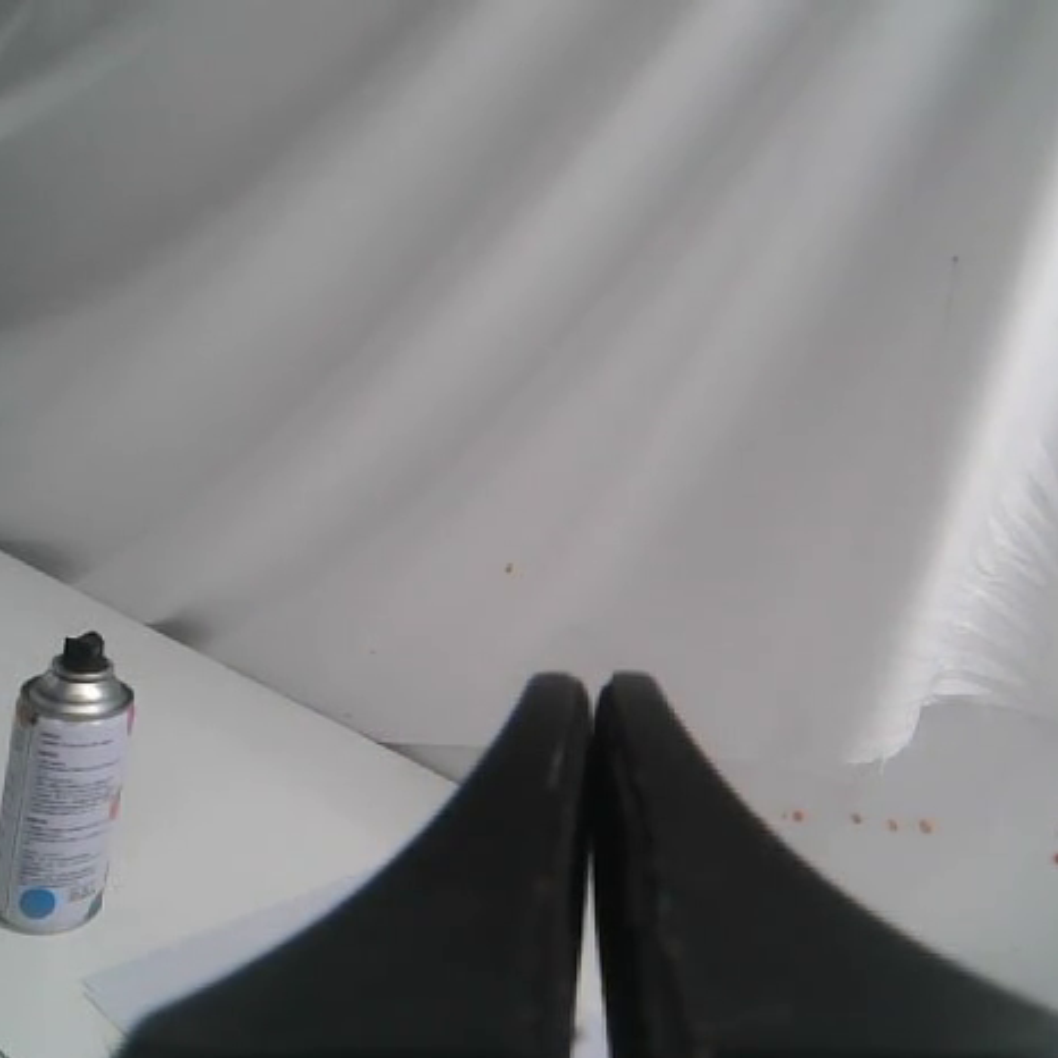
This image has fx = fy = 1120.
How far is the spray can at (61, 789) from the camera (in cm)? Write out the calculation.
Actual size ≈ 16.9 cm
Endpoints: (38, 931), (88, 633)
Apparent size = √((88 - 38)² + (931 - 633)²) = 302 px
Distance from the camera = focal length · actual size / apparent size = 1120 · 16.9 / 302 = 62.7 cm
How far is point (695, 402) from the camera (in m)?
0.74
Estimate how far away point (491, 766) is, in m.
0.09
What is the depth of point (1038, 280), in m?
0.62
